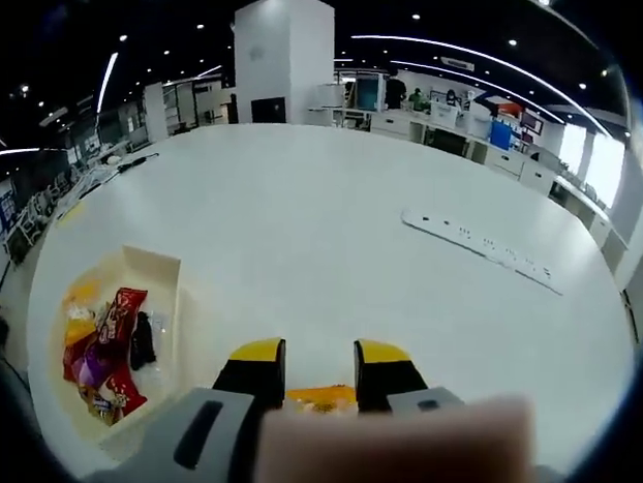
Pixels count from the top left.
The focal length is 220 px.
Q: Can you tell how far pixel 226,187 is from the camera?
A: 359 millimetres
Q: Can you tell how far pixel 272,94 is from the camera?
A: 2254 millimetres
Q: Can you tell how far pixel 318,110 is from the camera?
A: 2175 millimetres
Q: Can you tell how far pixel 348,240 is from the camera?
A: 245 millimetres
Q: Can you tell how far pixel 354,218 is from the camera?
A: 282 millimetres
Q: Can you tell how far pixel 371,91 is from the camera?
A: 1753 millimetres
